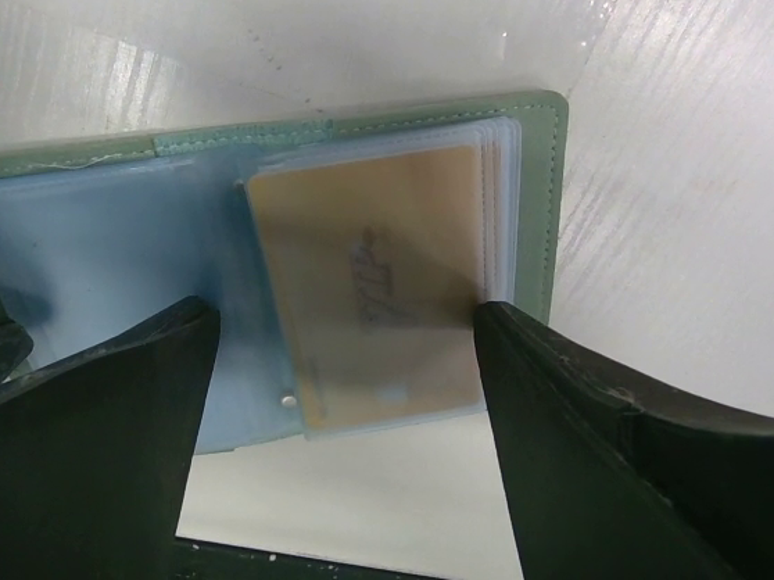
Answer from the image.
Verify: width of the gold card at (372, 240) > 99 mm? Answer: no
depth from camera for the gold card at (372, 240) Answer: 13.9 cm
